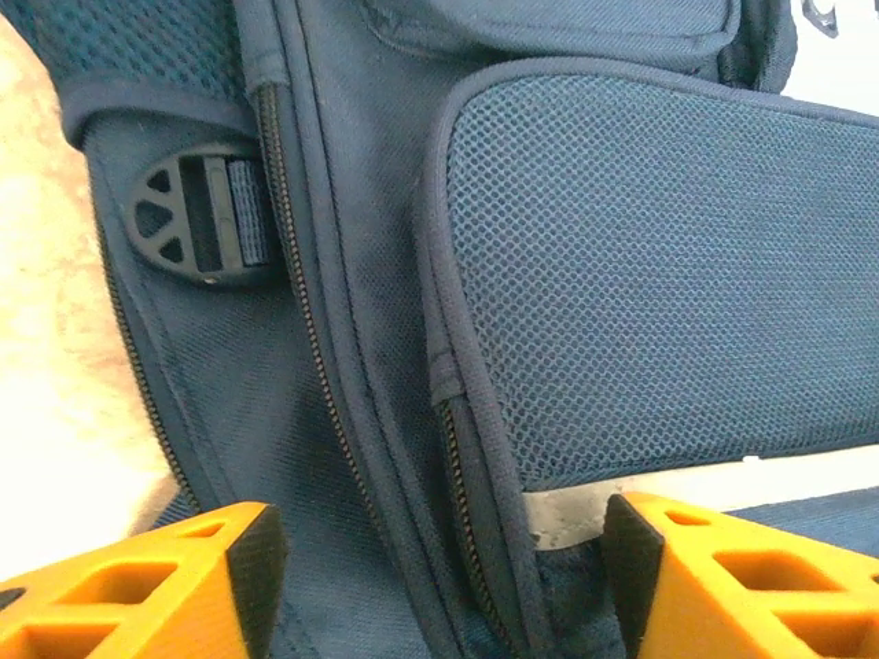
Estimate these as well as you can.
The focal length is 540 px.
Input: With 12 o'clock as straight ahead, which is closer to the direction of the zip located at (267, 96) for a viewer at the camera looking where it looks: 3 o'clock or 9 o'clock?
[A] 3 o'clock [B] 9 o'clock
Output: [B] 9 o'clock
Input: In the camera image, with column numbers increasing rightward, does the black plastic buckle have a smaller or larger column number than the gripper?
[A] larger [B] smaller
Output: [B] smaller
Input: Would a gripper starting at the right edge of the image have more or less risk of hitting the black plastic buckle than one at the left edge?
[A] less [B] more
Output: [A] less
